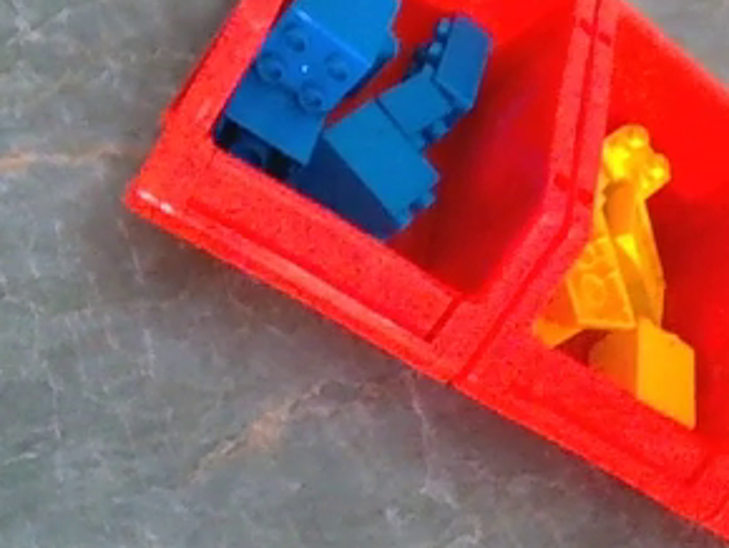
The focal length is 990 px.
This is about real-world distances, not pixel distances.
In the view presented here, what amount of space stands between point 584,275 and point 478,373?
74mm

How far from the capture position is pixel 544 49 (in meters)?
0.390

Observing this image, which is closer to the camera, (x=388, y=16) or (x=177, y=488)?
(x=177, y=488)

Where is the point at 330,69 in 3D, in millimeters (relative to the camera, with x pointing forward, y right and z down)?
(325, -10, -66)

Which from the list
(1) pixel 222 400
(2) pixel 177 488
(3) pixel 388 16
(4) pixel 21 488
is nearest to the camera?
(4) pixel 21 488

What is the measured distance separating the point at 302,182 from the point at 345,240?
4.7 centimetres

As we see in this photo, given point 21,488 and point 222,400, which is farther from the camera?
point 222,400

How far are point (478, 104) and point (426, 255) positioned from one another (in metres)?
0.080

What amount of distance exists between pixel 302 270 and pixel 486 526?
115mm

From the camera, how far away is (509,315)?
0.324 meters

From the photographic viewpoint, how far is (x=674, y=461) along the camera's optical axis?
14.05 inches

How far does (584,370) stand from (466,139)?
0.119m

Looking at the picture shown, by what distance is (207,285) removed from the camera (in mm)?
331

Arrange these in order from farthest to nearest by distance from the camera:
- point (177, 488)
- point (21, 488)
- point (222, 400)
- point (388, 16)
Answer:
point (388, 16) → point (222, 400) → point (177, 488) → point (21, 488)

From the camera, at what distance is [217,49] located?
28.7 cm

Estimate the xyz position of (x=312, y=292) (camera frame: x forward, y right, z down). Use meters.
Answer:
(0.314, -0.015, 0.006)

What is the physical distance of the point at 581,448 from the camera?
34.8cm

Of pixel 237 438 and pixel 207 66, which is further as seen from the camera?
pixel 237 438

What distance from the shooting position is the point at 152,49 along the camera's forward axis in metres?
0.365

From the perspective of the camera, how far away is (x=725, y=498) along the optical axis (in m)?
0.361

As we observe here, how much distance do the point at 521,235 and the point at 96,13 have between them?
0.168 meters

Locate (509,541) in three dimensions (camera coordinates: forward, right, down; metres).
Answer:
(0.349, 0.052, 0.096)

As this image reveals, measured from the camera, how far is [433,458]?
0.347 metres
